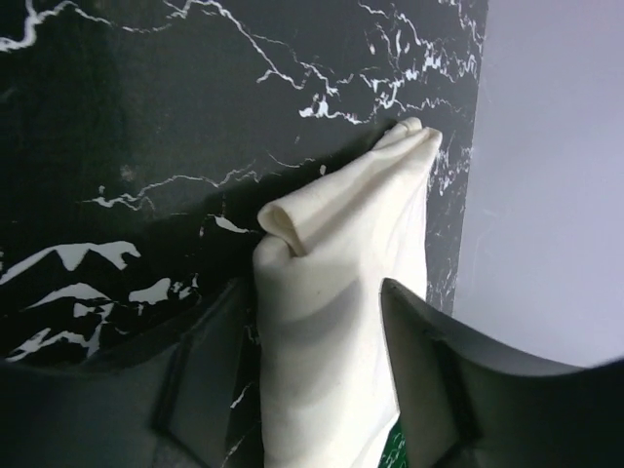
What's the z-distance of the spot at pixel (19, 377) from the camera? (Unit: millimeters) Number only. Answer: 41
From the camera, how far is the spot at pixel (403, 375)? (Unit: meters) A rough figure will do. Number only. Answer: 0.11
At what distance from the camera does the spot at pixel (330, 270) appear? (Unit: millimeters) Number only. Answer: 137
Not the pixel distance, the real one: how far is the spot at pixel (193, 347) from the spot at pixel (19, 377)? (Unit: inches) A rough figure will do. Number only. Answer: 2
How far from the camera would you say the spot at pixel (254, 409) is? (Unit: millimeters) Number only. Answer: 178
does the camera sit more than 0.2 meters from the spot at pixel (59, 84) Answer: No.
